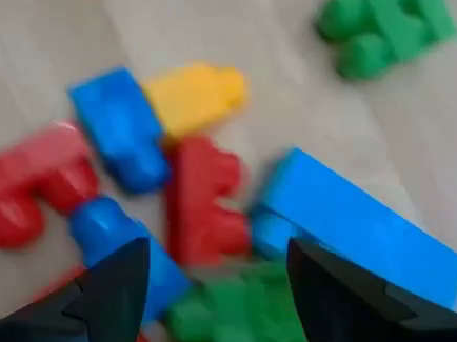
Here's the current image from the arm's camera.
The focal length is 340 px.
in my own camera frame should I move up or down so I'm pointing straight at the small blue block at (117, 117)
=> up
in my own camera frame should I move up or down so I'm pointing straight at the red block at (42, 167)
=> up
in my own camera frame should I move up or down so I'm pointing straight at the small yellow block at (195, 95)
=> up
